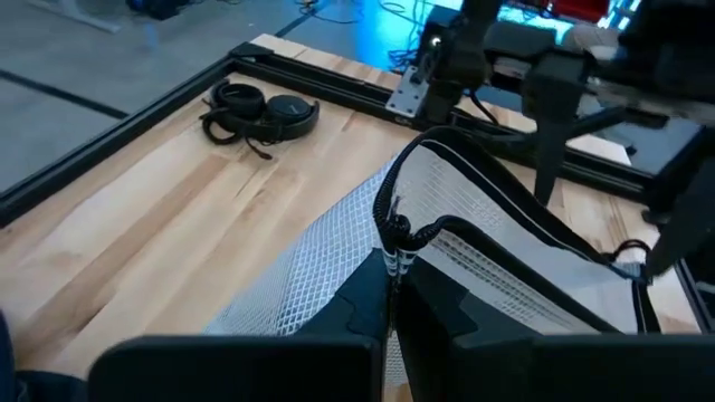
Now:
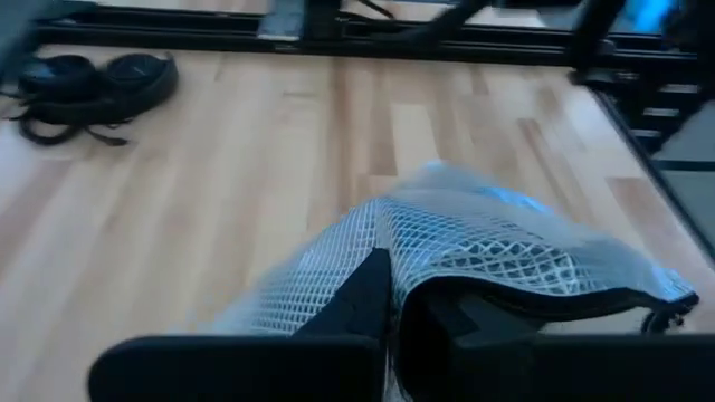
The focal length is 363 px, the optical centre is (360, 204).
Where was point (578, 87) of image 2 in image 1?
[649, 225]
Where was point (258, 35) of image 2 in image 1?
[386, 106]
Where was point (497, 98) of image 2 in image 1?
[570, 213]
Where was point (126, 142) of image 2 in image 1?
[271, 158]
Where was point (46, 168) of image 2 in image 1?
[212, 160]
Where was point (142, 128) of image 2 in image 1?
[283, 151]
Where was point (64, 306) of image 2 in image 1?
[203, 260]
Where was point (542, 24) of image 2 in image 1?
[626, 161]
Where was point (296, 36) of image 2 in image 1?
[413, 114]
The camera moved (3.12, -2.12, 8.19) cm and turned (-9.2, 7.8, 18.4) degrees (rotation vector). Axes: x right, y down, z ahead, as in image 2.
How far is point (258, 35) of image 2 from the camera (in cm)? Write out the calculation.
Match in image 1: (386, 106)
Lens distortion: small
Without the rotation = (386, 106) rotated by (9.2, -7.8, -18.4) degrees = (293, 45)
Disparity in x = 293 - 258 = 35 px
Pixels from centre = 293 - 360 = -67 px
Depth = (focal length * move right - pixels from centre * move ahead) / disparity = (363 * 3.12 - (-67) * 8.19) / 35 = (1132.56 - (-548.73)) / 35 = 1681.29 / 35 = 48.0 cm
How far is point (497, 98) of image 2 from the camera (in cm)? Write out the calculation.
Match in image 1: (570, 213)
Lens distortion: small
Without the rotation = (570, 213) rotated by (9.2, -7.8, -18.4) degrees = (497, 100)
Disparity in y = 100 - 98 = 2 px, too small to triangulate
Depth ~ 46.1 cm
